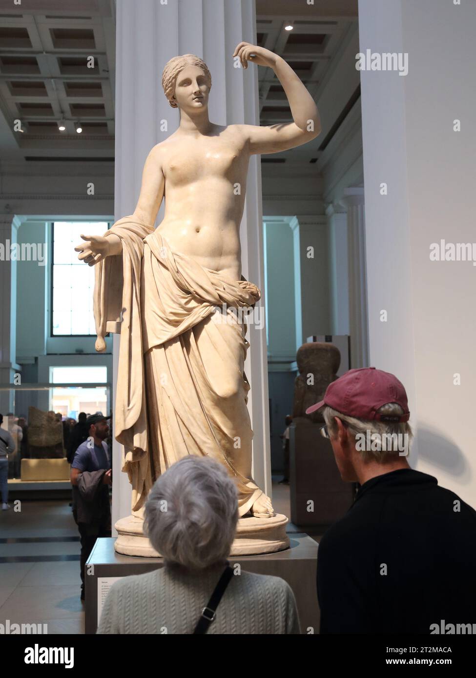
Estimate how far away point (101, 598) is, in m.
3.139
